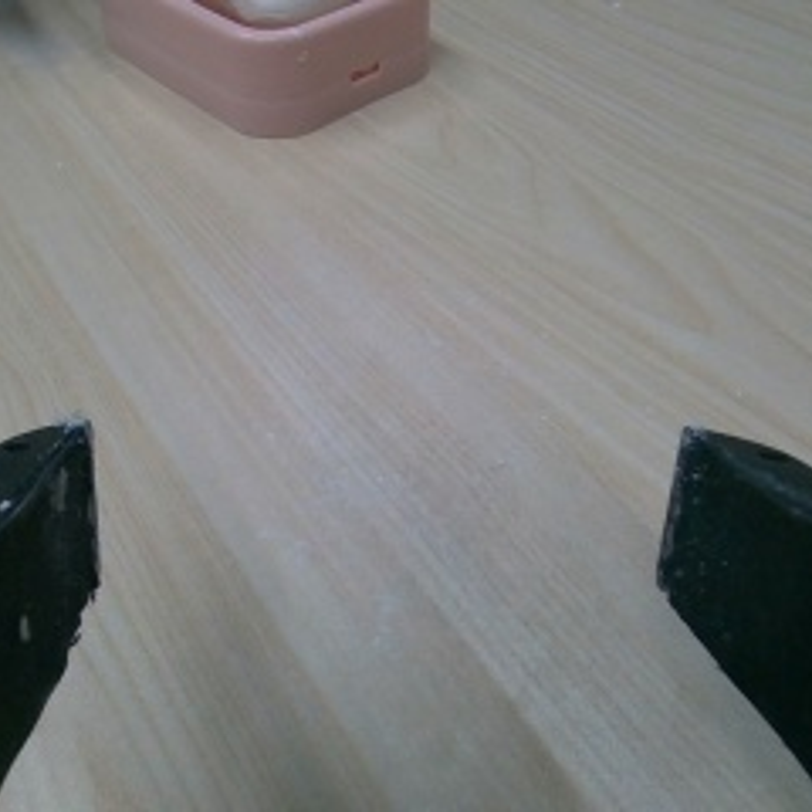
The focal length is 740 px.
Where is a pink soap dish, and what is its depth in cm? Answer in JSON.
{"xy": [279, 79], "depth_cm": 23.8}
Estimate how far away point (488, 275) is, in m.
0.202
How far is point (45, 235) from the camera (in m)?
0.222
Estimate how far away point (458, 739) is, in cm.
12.6
